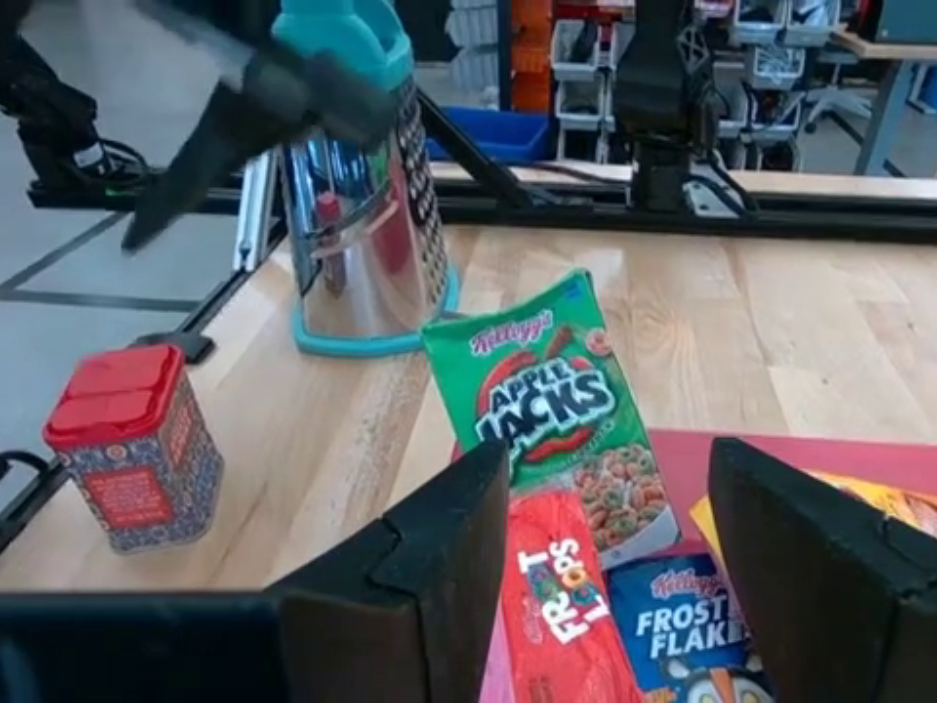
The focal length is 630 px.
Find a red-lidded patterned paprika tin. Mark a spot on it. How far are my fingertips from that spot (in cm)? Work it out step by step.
Where the fingertips would meet: pixel (607, 463), depth ≈ 10.9 cm
Red-lidded patterned paprika tin: pixel (133, 448), depth ≈ 27.9 cm
Ahead = object depth − fingertip depth = 27.9 − 10.9 = 17.0 cm
Right of the fingertips ≈ -19.4 cm
Down from the fingertips ≈ 2.3 cm
Straight-line distance = √(ahead² + right² + down²) = √(17.0² + (-19.4)² + 2.3²) = 25.9 cm
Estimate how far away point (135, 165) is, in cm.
67.1
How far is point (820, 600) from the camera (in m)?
0.07
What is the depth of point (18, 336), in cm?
182.8
